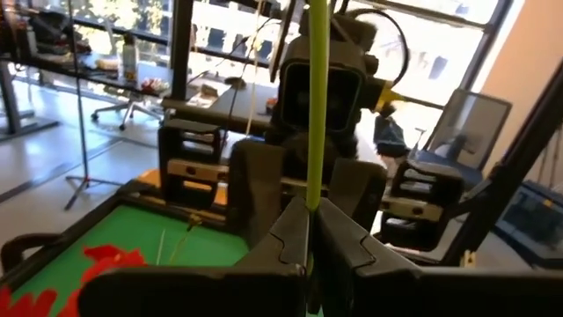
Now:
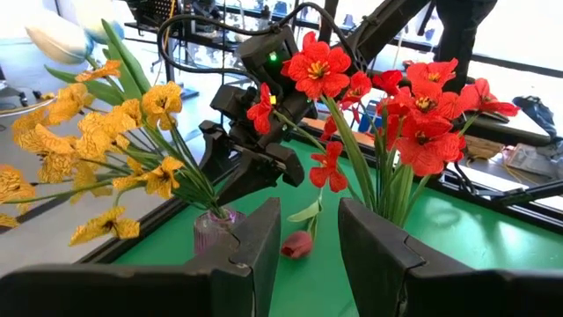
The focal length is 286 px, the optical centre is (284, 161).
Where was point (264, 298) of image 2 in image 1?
on the gripper
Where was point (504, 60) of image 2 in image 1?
hidden
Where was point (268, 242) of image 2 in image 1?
on the gripper
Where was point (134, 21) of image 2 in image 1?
out of view
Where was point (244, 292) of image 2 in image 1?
on the gripper
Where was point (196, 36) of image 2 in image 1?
[38, 59]
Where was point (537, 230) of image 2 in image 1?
hidden
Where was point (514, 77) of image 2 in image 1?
hidden
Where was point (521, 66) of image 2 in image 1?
hidden
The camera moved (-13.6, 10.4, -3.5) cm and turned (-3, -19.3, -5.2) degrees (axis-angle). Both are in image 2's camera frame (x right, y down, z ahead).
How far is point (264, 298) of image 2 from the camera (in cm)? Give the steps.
In image 1: it moves with the camera, so can't triangulate
Depth by eye ≈ 7.3 cm
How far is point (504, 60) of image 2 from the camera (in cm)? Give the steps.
In image 1: hidden, so can't triangulate
Depth by eye ≈ 291.7 cm
